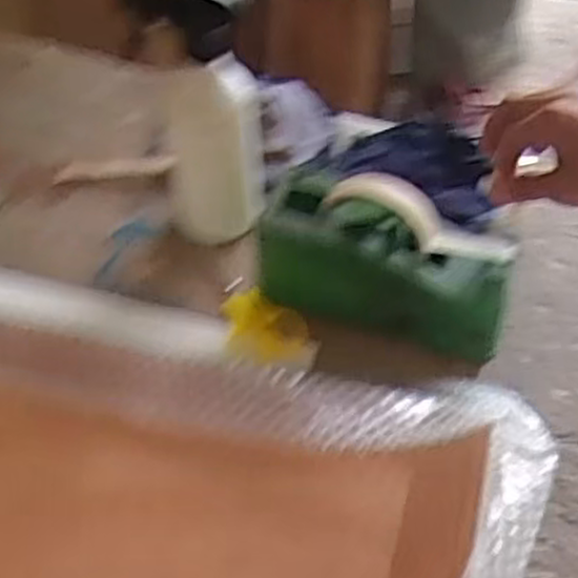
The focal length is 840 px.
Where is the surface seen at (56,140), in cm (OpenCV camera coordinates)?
(-22.2, -14.6, 83.9)

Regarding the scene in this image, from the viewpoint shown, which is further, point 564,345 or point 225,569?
point 564,345

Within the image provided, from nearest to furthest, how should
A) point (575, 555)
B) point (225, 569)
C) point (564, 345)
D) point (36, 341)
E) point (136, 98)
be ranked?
point (225, 569) < point (36, 341) < point (136, 98) < point (575, 555) < point (564, 345)

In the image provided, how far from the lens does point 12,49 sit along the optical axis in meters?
0.920

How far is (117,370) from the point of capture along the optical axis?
624 millimetres

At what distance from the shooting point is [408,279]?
64.3cm

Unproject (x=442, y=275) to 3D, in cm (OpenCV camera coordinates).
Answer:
(12.1, -1.1, 64.0)

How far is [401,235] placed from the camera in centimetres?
63.2

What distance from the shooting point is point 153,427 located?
1.958ft

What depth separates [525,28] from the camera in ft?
6.920

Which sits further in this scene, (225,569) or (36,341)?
(36,341)

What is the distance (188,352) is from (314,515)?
16.2 centimetres

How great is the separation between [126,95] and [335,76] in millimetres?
1362

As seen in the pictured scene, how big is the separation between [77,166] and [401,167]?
0.307 meters

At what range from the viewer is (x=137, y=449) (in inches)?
23.23

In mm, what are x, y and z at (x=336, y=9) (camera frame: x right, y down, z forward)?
(111, -624, 1849)

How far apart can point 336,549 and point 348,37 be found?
1.638 metres

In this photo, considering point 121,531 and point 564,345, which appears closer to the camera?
point 121,531

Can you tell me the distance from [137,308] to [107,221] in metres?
0.110

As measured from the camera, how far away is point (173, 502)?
1.861 ft

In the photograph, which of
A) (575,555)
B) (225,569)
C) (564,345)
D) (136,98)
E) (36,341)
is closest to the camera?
(225,569)

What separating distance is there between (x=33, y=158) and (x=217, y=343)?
30.3 cm

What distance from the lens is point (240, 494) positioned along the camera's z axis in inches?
22.20
